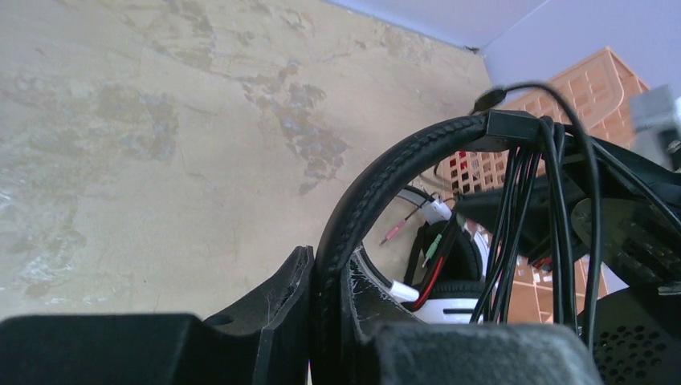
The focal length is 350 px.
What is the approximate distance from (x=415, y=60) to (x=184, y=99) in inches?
18.14

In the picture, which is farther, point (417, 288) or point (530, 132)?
point (417, 288)

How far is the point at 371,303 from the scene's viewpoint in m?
0.084

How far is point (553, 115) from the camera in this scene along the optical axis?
0.479 m

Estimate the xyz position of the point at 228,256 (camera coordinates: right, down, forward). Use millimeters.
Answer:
(-123, 63, 360)

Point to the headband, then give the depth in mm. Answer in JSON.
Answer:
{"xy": [385, 172], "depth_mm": 118}

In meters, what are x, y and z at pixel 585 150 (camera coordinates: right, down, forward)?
(0.098, -0.019, 0.140)

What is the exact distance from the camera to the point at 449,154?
0.129m

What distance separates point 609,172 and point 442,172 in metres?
0.460

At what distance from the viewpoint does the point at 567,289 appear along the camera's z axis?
12.5 centimetres

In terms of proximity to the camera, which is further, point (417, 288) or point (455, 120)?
point (417, 288)

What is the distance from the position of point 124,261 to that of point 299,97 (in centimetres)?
29.6

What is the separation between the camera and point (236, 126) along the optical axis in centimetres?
41.3

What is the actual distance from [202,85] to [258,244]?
0.199 m

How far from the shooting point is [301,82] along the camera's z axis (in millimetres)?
492

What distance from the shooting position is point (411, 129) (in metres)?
0.599

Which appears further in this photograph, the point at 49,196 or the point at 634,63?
the point at 634,63

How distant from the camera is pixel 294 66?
0.494 meters
